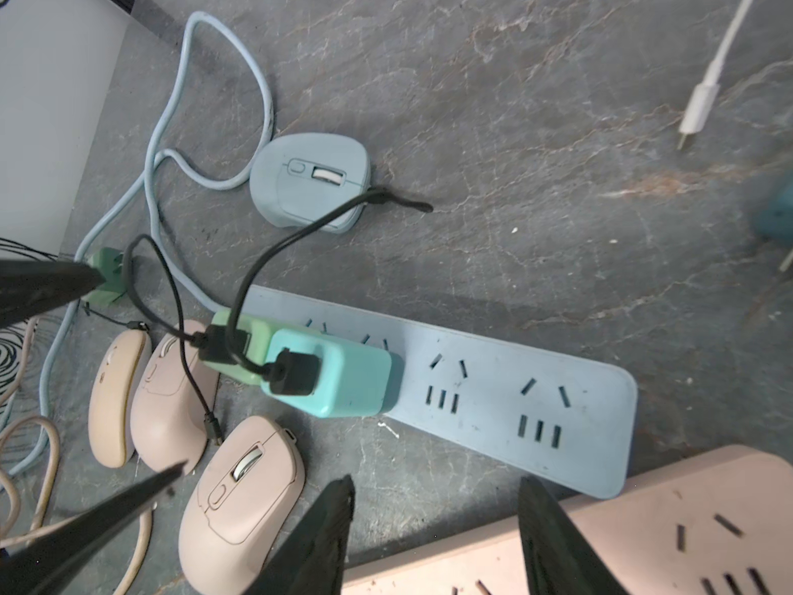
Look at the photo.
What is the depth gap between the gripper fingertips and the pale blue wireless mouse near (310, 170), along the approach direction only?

approx. 16.0 cm

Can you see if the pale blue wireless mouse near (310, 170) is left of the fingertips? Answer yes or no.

yes

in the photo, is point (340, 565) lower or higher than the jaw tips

lower

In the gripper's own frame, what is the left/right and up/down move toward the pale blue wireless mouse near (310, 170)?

left 7.9 cm / up 6.1 cm

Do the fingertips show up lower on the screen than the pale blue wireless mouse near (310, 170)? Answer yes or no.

yes

